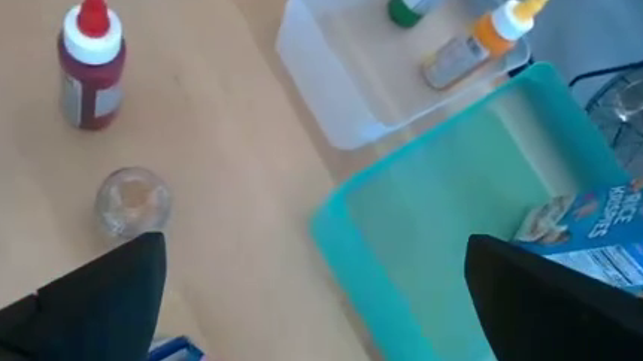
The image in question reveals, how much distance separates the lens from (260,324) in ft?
1.048

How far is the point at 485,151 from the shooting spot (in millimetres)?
455

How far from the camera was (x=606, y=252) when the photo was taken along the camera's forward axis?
1.138ft

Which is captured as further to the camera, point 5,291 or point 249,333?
point 249,333

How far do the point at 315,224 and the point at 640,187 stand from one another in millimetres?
236

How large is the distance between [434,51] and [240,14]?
190 millimetres

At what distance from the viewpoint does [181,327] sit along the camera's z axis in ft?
0.972

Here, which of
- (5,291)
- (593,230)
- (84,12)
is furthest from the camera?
(593,230)

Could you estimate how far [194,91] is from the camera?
1.136 ft

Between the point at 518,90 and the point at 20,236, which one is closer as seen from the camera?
the point at 20,236

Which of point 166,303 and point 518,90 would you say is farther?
point 518,90

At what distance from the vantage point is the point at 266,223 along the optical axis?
34.2cm

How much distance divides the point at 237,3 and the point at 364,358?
0.288 meters

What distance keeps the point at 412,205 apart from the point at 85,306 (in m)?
0.351

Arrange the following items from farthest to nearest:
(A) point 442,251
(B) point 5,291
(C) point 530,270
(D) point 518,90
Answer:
(D) point 518,90 → (A) point 442,251 → (B) point 5,291 → (C) point 530,270

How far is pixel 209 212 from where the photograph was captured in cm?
32.5

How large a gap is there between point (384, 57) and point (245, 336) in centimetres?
26.5

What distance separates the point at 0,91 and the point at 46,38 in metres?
0.049

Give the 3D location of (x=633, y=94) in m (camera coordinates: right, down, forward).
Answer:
(1.003, -0.279, 1.657)

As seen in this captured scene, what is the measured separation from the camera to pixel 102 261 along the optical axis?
85 millimetres

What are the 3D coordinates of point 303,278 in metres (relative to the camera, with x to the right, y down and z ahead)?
(-0.014, 0.068, 0.343)

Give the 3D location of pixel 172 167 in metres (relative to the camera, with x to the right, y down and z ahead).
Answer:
(-0.102, -0.009, 0.323)

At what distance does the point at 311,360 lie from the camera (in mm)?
328
